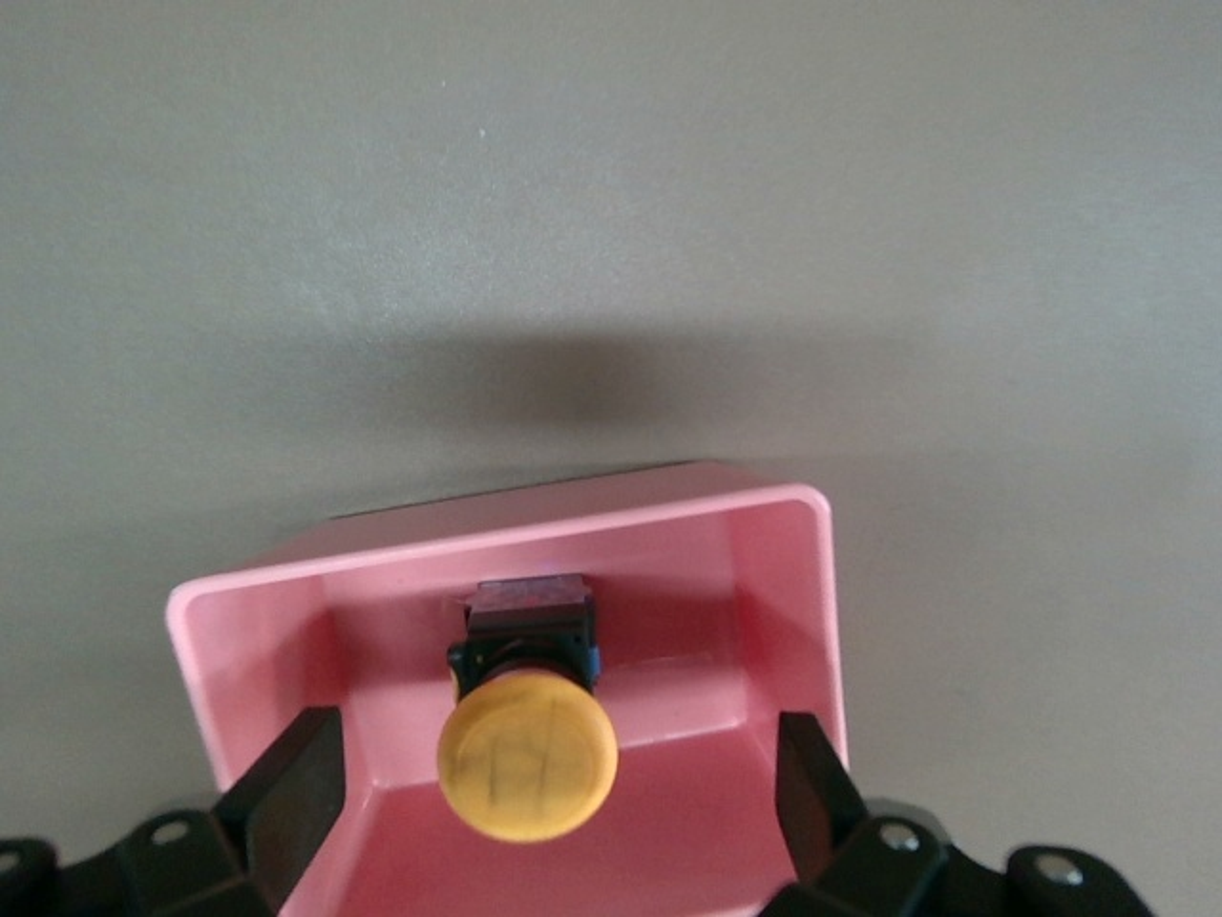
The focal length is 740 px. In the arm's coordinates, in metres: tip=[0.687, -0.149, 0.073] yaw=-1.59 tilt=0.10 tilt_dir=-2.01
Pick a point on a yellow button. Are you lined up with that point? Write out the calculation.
Yellow button: pixel (527, 755)
Going straight down, the gripper lands at: (567, 730)
Error right in the image ≈ -0.009 m
Error up in the image ≈ 0.003 m
Image right, in the arm's axes = (cos(yaw), sin(yaw)) = (cos(-1.59), sin(-1.59)) = (-0.019, -1.000)
Image up, in the arm's axes = (-sin(yaw), cos(yaw)) = (1.000, -0.019)
Move = error right * image right + error up * image up = -0.009 * (-0.019, -1.000) + 0.003 * (1.000, -0.019) = (0.003, 0.009) m
Goal = tip + move = (0.687, -0.149) + (0.003, 0.009) = (0.690, -0.140) m
Distance to move = sqrt(0.003^2 + 0.009^2) = 0.009 m
Lined up (within 0.02 m)? 0.009 < 0.02, so yes
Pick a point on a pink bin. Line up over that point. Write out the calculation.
Pink bin: pixel (707, 558)
Going straight down, the gripper lands at: (567, 730)
Error right in the image ≈ 0.047 m
Error up in the image ≈ 0.018 m
Image right, in the arm's axes = (cos(yaw), sin(yaw)) = (cos(-1.59), sin(-1.59)) = (-0.019, -1.000)
Image up, in the arm's axes = (-sin(yaw), cos(yaw)) = (1.000, -0.019)
Move = error right * image right + error up * image up = 0.047 * (-0.019, -1.000) + 0.018 * (1.000, -0.019) = (0.017, -0.047) m
Goal = tip + move = (0.687, -0.149) + (0.017, -0.047) = (0.704, -0.196) m
Distance to move = sqrt(0.017^2 + (-0.047)^2) = 0.050 m
Lined up already (within 0.02 m)? 0.050 >= 0.02, so no
